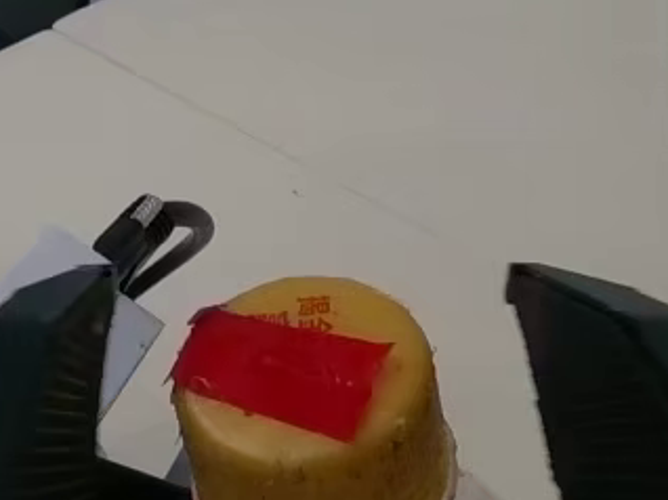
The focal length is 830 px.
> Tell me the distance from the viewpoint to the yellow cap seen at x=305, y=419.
The yellow cap seen at x=305, y=419 sits about 85 millimetres away.
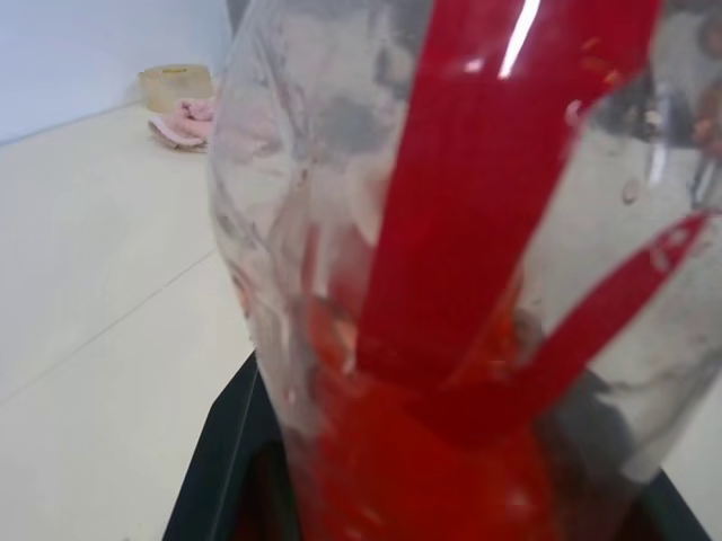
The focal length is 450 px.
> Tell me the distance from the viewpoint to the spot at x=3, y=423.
The spot at x=3, y=423 sits about 223 millimetres away.
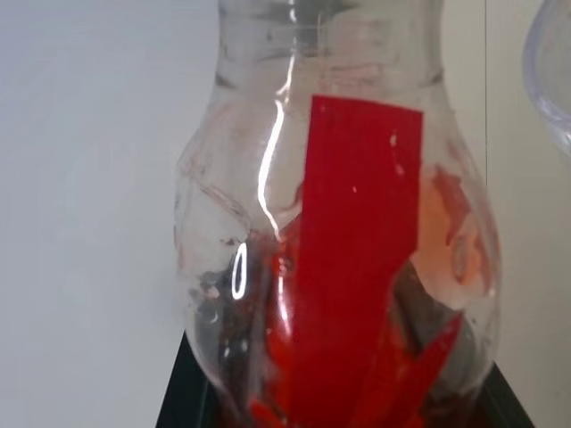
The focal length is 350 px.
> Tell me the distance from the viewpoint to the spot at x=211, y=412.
The spot at x=211, y=412 sits about 59 millimetres away.
